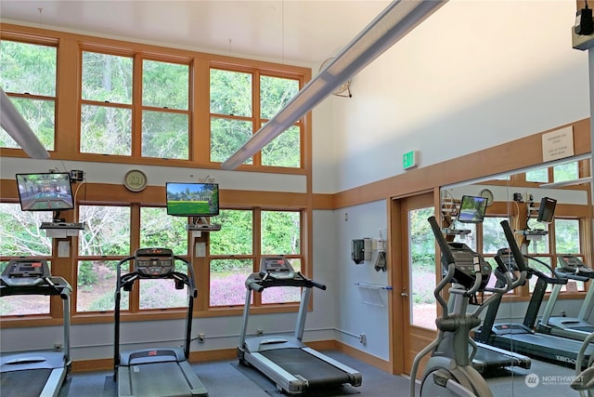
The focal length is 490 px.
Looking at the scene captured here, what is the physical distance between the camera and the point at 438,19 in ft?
19.6

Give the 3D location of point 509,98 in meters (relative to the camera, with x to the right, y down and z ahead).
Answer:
(2.14, -1.01, 4.89)

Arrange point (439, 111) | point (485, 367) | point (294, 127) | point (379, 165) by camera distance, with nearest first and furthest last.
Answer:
point (485, 367) < point (439, 111) < point (379, 165) < point (294, 127)

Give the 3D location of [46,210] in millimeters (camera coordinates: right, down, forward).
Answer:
(-3461, 167, 6719)

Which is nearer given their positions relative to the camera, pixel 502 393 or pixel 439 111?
pixel 502 393

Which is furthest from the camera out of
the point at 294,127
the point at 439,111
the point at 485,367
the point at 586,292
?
the point at 294,127

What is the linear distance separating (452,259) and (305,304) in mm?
3878

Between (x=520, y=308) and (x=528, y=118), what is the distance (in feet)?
5.90

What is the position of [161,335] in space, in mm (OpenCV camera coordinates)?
(-2101, 2123, 7555)

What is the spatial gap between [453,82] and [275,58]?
3826mm

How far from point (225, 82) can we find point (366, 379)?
532 cm

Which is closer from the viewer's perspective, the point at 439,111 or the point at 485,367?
the point at 485,367

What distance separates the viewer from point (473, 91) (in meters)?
5.38

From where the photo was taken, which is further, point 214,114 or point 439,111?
point 214,114

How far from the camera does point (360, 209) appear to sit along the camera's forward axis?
25.8 feet

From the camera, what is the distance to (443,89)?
5.86 meters

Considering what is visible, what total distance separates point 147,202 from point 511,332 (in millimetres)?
5484

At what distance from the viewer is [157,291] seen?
7.73 meters

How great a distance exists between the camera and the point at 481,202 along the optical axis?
17.0 ft

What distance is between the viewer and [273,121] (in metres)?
5.35

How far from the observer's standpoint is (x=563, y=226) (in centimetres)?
416

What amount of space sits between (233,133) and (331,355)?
4.09 meters

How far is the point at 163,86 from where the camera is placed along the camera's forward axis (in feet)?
26.5
